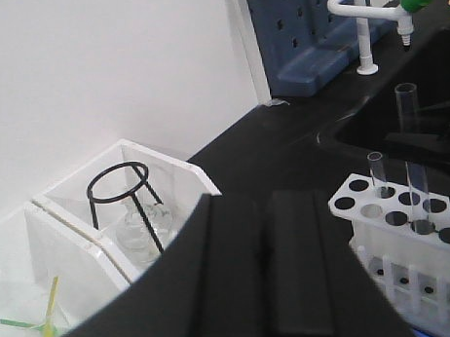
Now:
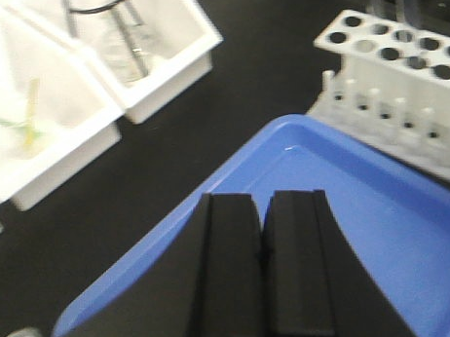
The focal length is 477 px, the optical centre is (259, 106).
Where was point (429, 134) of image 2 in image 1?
[448, 300]
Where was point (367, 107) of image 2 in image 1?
[384, 274]
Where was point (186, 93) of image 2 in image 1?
hidden
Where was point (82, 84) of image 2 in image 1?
[100, 274]
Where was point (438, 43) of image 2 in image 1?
[444, 204]
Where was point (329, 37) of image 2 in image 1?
[337, 203]
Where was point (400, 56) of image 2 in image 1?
[407, 221]
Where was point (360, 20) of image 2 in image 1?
[366, 184]
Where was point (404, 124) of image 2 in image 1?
[422, 289]
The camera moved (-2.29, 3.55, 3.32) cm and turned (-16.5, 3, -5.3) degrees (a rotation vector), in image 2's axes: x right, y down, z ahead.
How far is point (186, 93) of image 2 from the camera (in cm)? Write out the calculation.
Same point in image 1: hidden, so can't triangulate
Depth ≈ 63.4 cm
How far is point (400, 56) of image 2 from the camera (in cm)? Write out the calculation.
Same point in image 1: (407, 221)
Lens distortion: small
With the camera's turn undone = (407, 221) rotated by (16.5, -3, 5.3) degrees = (371, 92)
Disparity in y = 92 − 56 = 36 px
Pixels from centre = 92 − 106 = -14 px
Depth = (focal length × move down − pixels from centre × move ahead) / disparity = (477 × 3.55 − (-14) × 3.32) / 36 = (1693.35 − (-46.48)) / 36 = 1739.83 / 36 = 48.3 cm
